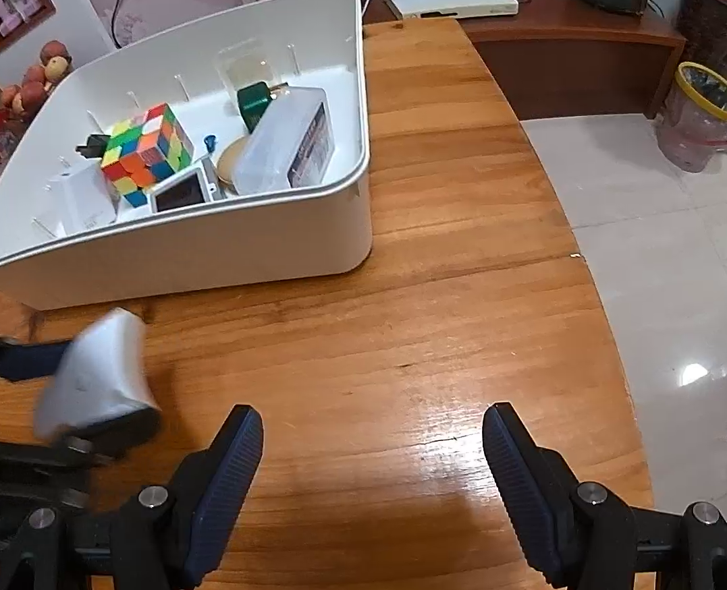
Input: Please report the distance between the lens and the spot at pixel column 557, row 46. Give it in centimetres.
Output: 89.1
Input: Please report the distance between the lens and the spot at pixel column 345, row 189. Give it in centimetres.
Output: 17.3
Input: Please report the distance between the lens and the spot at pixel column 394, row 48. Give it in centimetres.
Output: 35.6
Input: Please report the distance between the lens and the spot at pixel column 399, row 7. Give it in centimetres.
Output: 85.6
